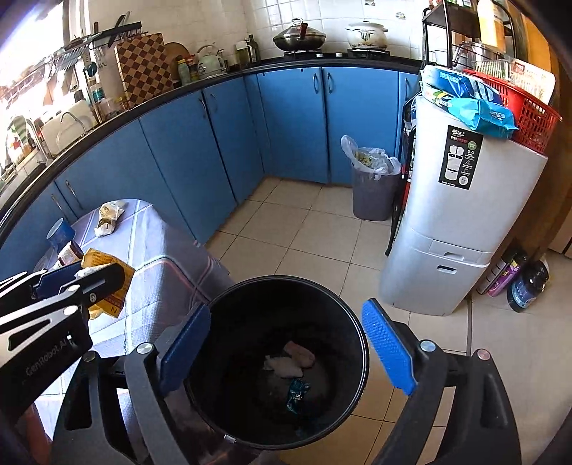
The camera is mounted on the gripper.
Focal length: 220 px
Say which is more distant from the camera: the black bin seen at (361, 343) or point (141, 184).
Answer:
Point (141, 184)
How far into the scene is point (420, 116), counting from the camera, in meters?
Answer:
0.365 m
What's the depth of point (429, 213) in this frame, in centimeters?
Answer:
44.9 cm
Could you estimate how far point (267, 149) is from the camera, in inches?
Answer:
51.5 in
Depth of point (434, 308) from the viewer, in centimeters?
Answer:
67.2 cm
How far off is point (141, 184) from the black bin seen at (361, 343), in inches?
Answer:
33.0 in
